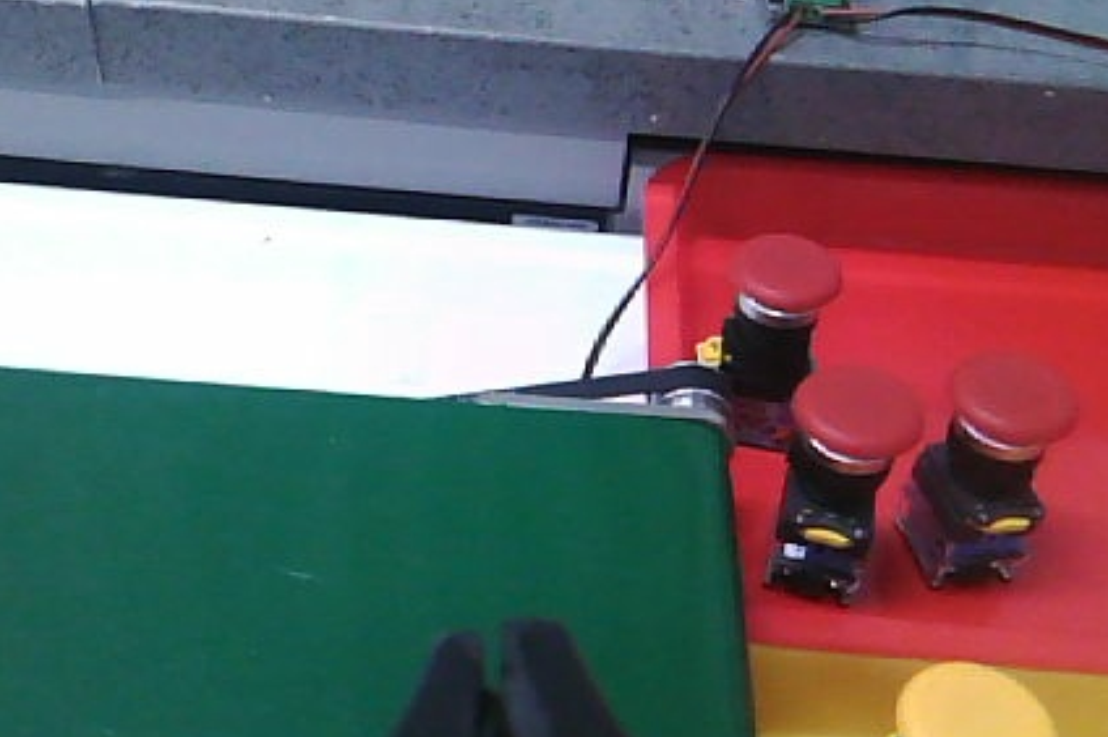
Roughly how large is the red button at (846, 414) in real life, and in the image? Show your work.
Physical size ≈ 3.7 cm
Edges: (793, 414), (921, 414)
Apparent size = 921 − 793 = 128 px
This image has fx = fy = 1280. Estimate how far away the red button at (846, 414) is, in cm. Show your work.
Distance = focal length × physical size ÷ apparent size = 1280 × 3.7 ÷ 128 = 37.0 cm
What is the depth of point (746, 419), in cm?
46.5
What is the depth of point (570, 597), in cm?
34.1
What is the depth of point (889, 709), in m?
0.384
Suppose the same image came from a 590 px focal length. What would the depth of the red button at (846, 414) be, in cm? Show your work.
Distance = focal length × physical size ÷ apparent size = 590 × 3.7 ÷ 128 = 17.1 cm
